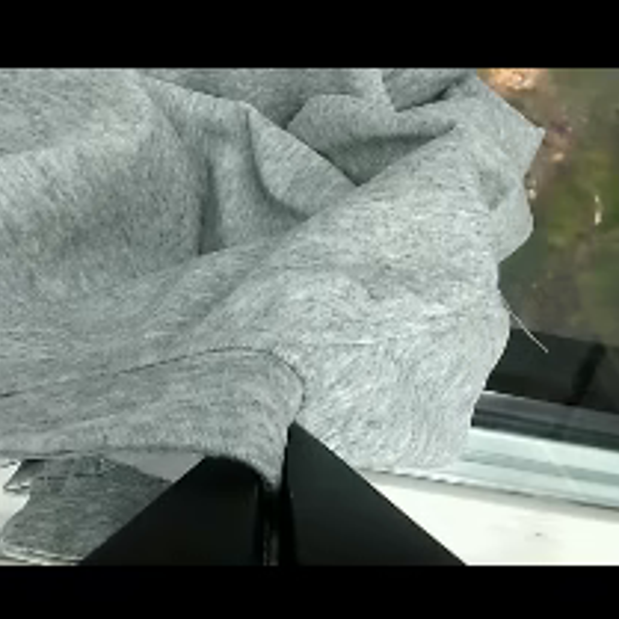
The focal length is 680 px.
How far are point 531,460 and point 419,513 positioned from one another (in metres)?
0.08

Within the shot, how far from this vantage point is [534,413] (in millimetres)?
416

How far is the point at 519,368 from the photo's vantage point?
40.8 centimetres

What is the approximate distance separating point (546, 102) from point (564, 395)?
0.548ft

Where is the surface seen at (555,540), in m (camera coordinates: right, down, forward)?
(0.157, 0.148, 0.439)

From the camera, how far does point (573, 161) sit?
38.1 centimetres

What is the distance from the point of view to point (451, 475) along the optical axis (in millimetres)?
424

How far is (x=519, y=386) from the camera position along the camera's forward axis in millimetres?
411

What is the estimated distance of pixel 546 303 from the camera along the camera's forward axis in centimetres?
39.8

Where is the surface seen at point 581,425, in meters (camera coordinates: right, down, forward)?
(0.164, 0.070, 0.419)

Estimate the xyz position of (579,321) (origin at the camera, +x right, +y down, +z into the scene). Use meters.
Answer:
(0.154, 0.007, 0.402)

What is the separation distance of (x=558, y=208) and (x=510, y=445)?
143 millimetres

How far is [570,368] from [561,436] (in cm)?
4.4

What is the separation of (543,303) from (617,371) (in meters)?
0.06

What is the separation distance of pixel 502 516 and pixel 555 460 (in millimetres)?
49

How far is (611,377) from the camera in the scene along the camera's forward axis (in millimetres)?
411

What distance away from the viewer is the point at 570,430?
1.377 feet

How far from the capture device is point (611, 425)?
419mm
